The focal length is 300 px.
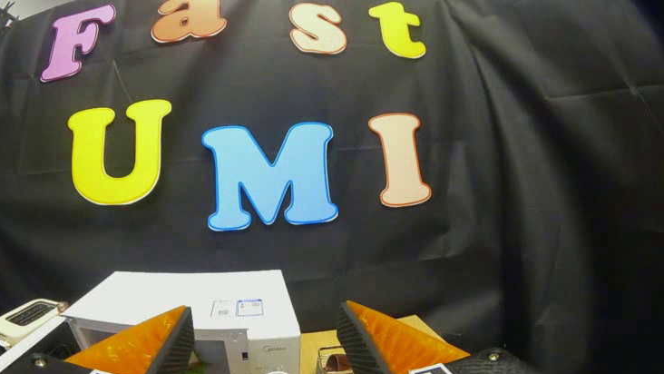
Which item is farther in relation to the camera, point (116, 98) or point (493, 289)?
point (493, 289)

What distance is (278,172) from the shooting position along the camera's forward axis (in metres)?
0.743

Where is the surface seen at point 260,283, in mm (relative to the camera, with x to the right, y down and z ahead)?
(-139, 228, 554)

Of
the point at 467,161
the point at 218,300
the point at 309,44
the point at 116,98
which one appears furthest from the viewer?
the point at 467,161

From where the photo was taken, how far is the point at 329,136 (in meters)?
0.787

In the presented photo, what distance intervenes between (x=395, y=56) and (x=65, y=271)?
1.273 metres

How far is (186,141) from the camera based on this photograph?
2.172ft

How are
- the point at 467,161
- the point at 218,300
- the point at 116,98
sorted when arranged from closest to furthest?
the point at 218,300 → the point at 116,98 → the point at 467,161

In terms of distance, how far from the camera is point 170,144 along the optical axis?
646 millimetres

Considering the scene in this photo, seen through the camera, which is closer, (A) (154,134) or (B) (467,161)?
(A) (154,134)

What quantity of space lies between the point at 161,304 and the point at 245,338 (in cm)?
17.9

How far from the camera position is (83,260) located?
545mm

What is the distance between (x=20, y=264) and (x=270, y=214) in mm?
806

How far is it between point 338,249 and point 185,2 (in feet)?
3.169

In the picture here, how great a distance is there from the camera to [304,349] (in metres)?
0.633

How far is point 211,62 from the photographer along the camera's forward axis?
2.202 feet

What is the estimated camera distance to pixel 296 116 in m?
0.757

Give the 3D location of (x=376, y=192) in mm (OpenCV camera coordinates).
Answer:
(131, 19, 828)

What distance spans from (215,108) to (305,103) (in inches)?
9.60

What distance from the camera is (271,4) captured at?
28.79 inches

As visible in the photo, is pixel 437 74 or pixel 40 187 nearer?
pixel 40 187

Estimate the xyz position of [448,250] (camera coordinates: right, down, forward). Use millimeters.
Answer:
(388, 227, 869)

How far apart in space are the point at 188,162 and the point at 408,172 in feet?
2.049
